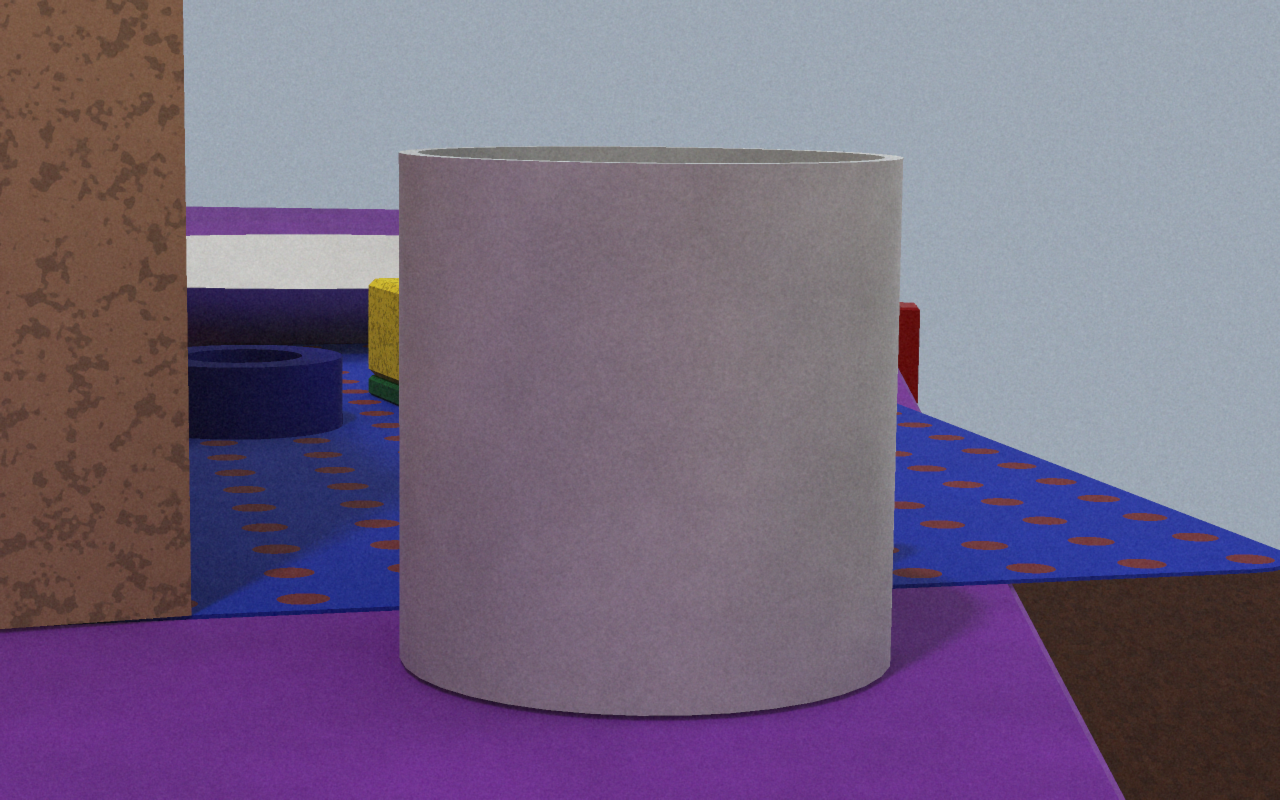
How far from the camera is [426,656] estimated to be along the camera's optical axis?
0.387m

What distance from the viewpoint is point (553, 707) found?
37.1cm

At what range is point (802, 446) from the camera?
370 mm

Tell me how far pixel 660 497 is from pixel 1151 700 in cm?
380.4

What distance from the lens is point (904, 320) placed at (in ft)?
12.247

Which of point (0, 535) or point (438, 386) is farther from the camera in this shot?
point (0, 535)

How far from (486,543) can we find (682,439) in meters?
0.036

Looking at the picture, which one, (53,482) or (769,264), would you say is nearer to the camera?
(769,264)

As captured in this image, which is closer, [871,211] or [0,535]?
[871,211]

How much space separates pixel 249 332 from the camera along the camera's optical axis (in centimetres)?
85.1

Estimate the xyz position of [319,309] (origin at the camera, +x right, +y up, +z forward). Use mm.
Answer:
(-109, 31, 828)

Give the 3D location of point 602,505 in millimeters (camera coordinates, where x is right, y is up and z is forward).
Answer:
(-6, -16, 365)

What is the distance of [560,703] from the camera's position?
370mm

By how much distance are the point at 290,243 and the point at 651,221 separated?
71.8 cm

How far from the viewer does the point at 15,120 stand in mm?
410

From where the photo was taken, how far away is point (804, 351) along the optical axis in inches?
14.50

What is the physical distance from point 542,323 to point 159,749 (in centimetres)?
8.4

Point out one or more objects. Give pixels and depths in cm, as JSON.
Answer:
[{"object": "mug", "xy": [647, 424], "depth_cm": 36.2}]
